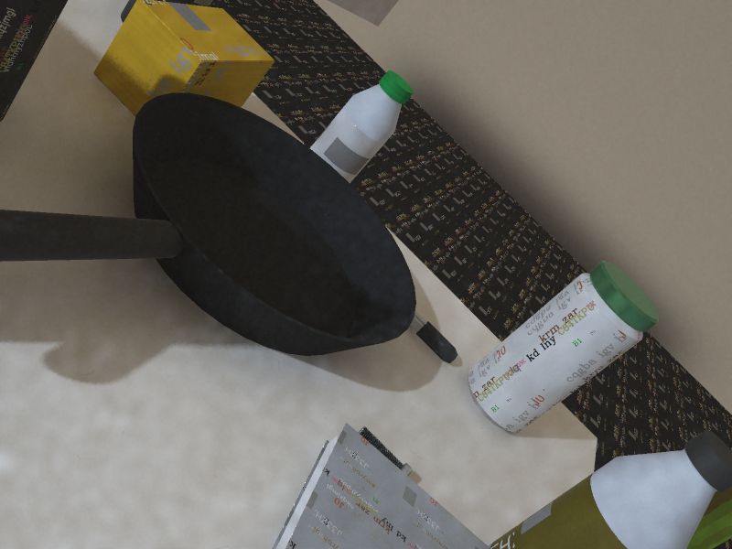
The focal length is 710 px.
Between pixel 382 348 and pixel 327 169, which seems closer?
pixel 382 348

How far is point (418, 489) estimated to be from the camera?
1.408 feet

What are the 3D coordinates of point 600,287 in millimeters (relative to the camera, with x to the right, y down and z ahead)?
(176, 10, 534)

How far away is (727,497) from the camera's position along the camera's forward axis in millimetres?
2017

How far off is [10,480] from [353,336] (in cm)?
26.9

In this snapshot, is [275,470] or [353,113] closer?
[275,470]

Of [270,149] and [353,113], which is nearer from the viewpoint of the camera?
[270,149]

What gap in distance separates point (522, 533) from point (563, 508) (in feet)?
0.105

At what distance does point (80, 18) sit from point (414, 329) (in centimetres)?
38.6

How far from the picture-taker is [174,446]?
357 millimetres

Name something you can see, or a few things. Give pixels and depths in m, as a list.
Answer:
- bottle (363, 125): 0.635 m
- jar (561, 347): 0.547 m
- pan (244, 229): 0.535 m
- box (181, 55): 0.521 m

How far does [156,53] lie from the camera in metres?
0.528

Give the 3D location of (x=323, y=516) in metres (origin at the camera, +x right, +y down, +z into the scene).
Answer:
(-0.022, 0.123, 0.362)

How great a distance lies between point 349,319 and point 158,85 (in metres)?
0.227

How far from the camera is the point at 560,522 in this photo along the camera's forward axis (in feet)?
1.331

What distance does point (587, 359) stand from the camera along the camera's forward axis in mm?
544

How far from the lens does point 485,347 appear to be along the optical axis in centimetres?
68.5

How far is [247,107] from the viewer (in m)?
0.702
